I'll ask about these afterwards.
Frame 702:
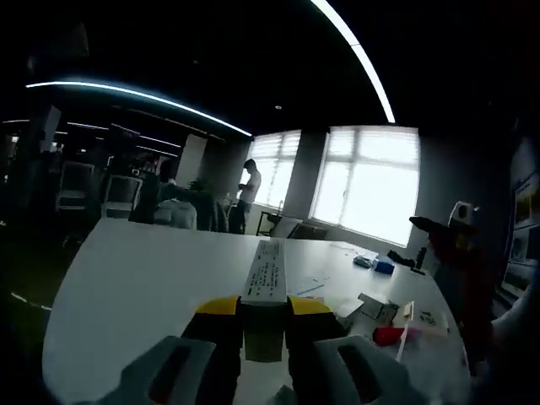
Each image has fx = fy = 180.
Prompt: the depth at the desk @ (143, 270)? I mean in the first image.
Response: About 1 ft.

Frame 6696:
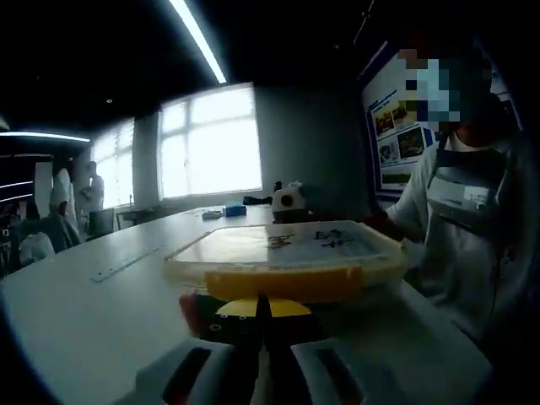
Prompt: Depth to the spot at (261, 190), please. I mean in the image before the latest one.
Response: About 14 ft.

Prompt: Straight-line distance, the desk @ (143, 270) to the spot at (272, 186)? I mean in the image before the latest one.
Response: About 13 ft.

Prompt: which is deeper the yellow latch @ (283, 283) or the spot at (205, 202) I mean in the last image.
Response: The spot at (205, 202).

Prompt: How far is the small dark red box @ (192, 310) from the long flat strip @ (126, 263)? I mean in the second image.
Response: About 1 ft.

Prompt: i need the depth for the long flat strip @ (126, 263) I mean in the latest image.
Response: About 1 ft.

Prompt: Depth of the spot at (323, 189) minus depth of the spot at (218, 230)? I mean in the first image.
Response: About 6 ft.

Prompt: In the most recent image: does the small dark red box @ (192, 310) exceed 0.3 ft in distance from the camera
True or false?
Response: True.

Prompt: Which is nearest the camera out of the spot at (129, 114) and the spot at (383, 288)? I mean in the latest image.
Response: The spot at (383, 288).

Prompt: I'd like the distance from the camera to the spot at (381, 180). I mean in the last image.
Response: About 6 ft.

